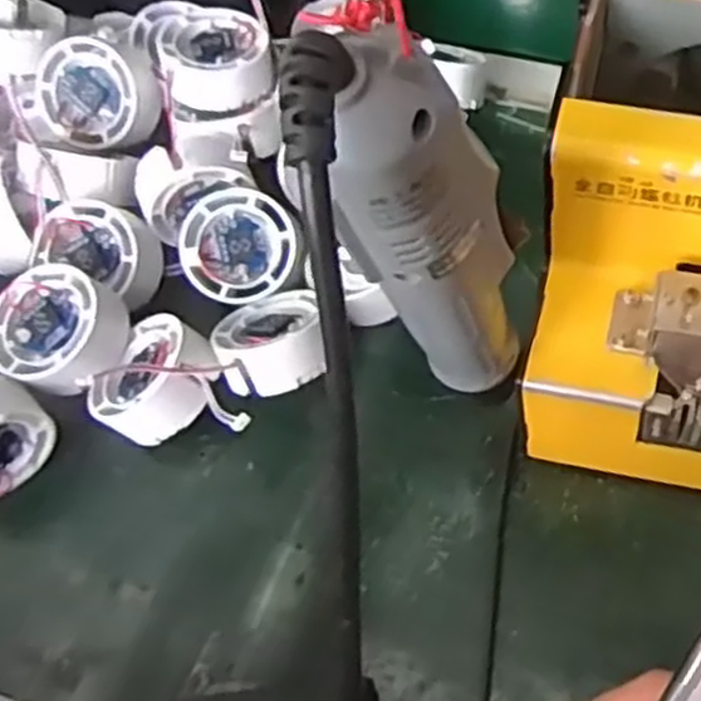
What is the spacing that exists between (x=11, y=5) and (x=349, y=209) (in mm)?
374

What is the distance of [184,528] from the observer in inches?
16.40

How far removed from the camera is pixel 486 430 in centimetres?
40.4

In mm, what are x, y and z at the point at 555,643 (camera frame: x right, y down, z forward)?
(86, 121, 357)

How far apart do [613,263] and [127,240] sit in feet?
0.769

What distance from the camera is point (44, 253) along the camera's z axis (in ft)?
1.521

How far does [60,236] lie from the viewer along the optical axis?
46.6 centimetres

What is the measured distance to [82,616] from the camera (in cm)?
40.5

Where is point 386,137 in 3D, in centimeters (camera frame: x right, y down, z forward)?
(0.9, -4.3, 18.6)

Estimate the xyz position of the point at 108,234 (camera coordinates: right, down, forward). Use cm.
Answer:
(-10.8, -5.4, 45.5)

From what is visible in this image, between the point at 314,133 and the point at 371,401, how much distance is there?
0.852 feet

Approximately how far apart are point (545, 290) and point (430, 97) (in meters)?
0.165

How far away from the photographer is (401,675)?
36.2cm

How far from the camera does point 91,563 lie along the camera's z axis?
1.371ft

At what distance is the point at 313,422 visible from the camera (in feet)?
1.368

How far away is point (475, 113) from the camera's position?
479 millimetres
